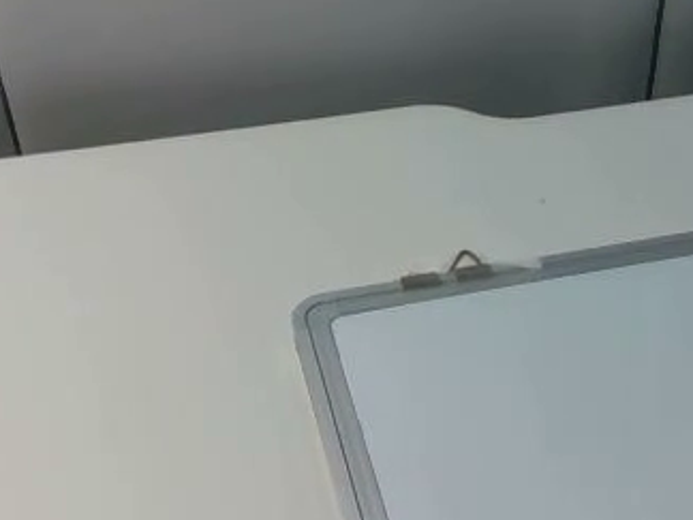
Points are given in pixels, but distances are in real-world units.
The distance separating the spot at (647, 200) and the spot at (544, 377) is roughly 16.1 cm.
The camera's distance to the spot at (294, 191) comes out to 72.6 cm.
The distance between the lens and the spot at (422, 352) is 60.4 cm.
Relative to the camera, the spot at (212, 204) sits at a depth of 71.9 cm.
